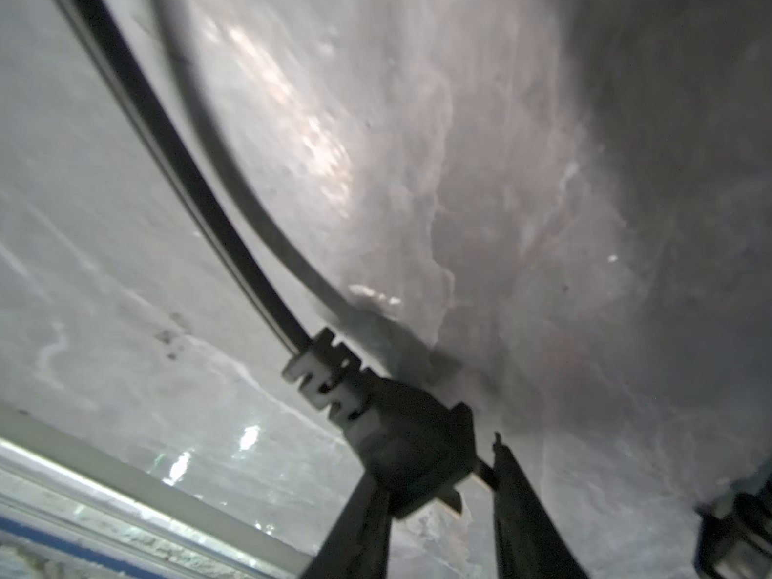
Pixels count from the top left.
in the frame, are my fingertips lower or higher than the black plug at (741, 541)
In the frame, the fingertips appear higher than the black plug at (741, 541).
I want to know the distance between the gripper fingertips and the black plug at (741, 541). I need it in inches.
That's about 4.1 inches.
